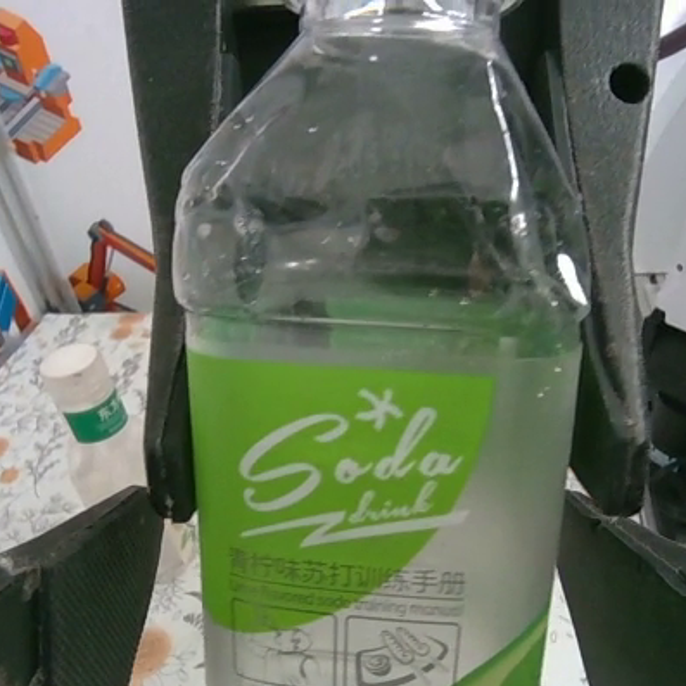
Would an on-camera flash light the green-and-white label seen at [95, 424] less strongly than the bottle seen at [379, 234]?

yes

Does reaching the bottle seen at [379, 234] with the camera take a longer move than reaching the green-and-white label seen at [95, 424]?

no

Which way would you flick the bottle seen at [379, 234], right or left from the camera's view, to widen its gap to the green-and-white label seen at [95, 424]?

right

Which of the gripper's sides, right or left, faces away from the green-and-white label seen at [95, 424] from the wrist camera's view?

right

